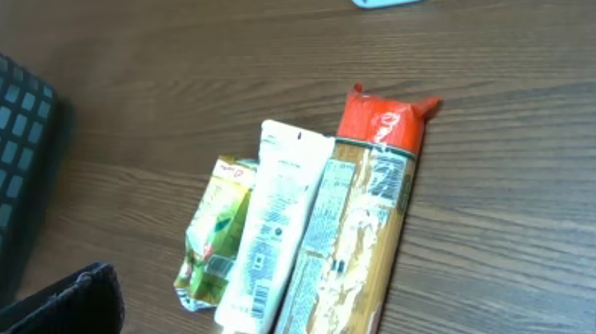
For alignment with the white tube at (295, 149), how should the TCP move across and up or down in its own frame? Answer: Left: 6.1 centimetres, down: 15.9 centimetres.
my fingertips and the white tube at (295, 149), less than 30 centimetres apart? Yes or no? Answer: No.
